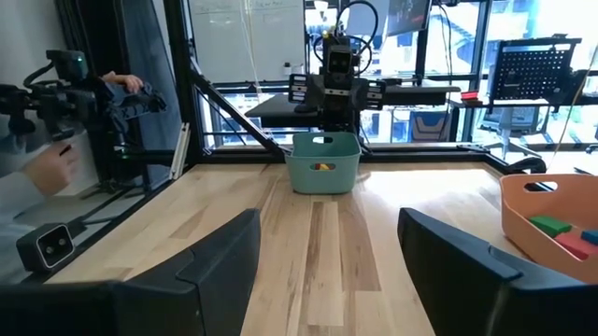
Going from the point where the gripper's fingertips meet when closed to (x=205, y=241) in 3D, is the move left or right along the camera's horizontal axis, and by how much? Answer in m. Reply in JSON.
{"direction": "left", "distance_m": 0.037}

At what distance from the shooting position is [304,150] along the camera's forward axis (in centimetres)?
73.7

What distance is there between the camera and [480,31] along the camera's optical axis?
3338 mm

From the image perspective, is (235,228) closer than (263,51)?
Yes

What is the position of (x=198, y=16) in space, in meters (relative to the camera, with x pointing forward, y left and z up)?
(3.125, 1.101, 1.582)

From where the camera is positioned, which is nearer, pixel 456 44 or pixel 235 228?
pixel 235 228

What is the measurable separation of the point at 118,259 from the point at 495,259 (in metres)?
0.462

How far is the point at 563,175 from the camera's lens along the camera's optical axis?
438 millimetres

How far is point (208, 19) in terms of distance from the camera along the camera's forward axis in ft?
10.247

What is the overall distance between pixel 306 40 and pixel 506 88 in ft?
6.124

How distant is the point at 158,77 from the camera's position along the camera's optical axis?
2.741 meters

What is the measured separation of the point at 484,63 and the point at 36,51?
13.942 ft

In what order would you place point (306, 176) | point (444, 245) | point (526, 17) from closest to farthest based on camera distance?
1. point (444, 245)
2. point (306, 176)
3. point (526, 17)

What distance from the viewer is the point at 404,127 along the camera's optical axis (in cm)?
350.6

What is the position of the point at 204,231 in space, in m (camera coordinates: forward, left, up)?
(0.473, 0.157, -0.097)

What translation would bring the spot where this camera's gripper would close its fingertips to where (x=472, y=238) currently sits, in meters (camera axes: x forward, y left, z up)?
(-0.029, -0.034, 0.000)

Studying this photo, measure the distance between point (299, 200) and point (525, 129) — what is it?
3.499 m

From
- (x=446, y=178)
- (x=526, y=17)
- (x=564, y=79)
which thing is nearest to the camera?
(x=446, y=178)

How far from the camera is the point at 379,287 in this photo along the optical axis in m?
0.348

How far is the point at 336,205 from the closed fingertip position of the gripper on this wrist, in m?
0.442

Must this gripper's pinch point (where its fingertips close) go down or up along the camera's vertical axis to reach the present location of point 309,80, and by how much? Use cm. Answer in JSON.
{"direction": "up", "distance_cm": 18.0}

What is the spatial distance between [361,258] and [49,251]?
1.291 ft

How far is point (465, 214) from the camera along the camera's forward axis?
503 mm

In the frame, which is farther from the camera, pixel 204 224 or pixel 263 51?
pixel 263 51

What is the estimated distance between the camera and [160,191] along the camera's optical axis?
0.624 meters

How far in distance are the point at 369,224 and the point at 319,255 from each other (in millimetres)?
113

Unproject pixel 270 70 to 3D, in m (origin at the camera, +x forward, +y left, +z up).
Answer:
(3.210, 0.364, 1.043)
